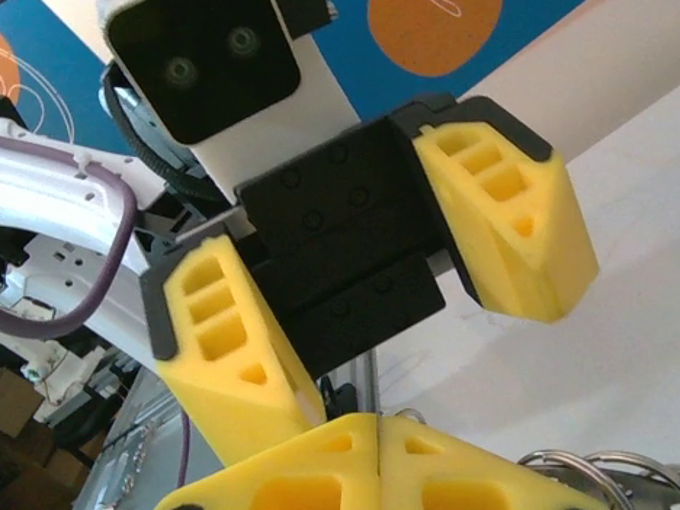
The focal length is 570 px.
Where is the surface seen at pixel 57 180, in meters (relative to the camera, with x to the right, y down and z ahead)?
(-0.169, -0.045, 0.350)

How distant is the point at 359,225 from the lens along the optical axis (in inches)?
7.04

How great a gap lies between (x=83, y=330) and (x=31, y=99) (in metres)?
0.786

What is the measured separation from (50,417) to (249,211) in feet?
4.530

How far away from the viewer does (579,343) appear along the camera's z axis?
46.2cm

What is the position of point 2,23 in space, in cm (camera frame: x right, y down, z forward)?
(-39.1, -26.8, 67.3)

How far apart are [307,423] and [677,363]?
0.372 metres

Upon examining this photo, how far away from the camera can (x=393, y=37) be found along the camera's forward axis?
666 millimetres

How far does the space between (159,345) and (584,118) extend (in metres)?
0.706

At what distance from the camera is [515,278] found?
12.6 cm

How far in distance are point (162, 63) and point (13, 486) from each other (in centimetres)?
317.0

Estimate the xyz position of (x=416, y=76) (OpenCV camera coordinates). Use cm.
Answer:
(9.3, -21.8, 68.6)

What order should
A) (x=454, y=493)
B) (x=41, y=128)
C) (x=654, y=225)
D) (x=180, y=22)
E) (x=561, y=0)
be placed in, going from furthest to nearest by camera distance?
1. (x=41, y=128)
2. (x=561, y=0)
3. (x=654, y=225)
4. (x=180, y=22)
5. (x=454, y=493)

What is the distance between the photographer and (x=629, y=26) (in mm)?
655

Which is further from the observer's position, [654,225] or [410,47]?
[410,47]

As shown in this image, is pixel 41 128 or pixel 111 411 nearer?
pixel 41 128

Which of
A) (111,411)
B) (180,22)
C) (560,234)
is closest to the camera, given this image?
(560,234)

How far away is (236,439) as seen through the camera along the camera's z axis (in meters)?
0.118

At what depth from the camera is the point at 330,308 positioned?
0.603ft

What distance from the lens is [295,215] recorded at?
173mm

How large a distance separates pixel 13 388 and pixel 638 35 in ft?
9.618

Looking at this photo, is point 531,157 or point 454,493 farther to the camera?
point 531,157

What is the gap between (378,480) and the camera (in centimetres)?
7.0
